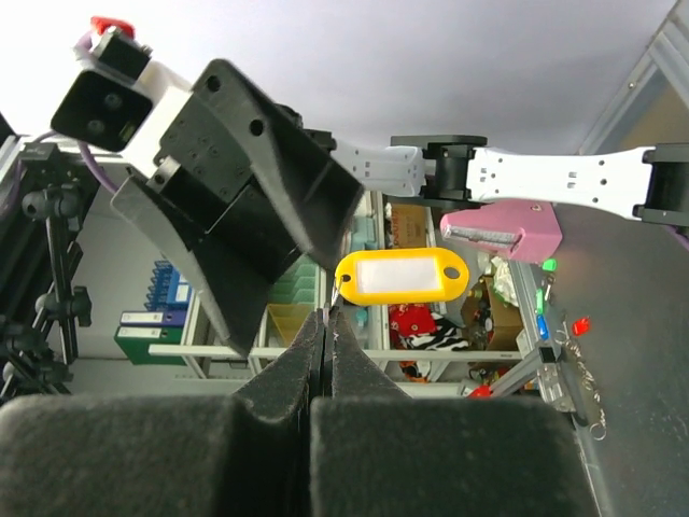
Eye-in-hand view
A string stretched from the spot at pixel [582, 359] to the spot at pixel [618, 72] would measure 437 mm.
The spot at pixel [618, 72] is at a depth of 597 mm.
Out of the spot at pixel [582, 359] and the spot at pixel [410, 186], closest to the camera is the spot at pixel [410, 186].
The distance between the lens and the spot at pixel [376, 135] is 697 mm.
